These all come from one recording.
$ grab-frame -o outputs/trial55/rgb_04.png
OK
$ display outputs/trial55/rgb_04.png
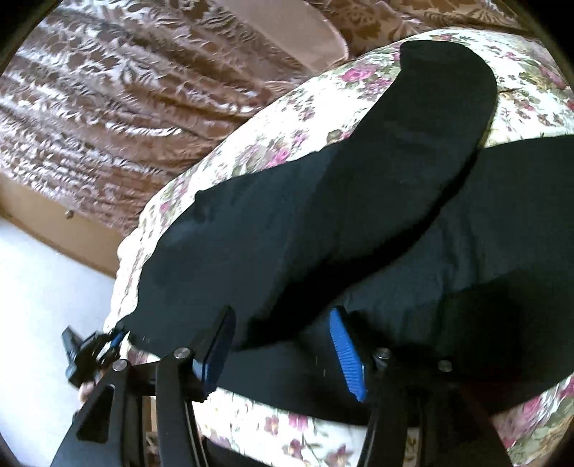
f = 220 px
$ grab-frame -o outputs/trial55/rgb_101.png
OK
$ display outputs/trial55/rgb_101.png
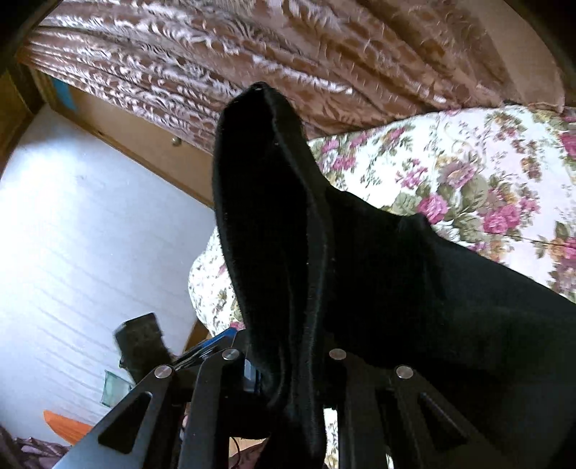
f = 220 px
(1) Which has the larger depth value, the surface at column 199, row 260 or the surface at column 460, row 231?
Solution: surface at column 199, row 260
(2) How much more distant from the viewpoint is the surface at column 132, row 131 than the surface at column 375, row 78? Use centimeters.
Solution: 81.5
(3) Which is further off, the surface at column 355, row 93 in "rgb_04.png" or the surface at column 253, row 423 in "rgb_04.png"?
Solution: surface at column 355, row 93 in "rgb_04.png"
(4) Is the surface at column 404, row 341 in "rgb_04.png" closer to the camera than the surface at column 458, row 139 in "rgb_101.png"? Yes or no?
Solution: Yes.
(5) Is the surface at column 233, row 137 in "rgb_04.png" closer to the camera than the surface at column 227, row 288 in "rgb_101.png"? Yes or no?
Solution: Yes.
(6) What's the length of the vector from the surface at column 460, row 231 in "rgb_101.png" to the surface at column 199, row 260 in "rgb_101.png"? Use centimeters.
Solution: 93.8
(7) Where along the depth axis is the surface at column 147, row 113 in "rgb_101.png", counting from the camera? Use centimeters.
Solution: 59.0
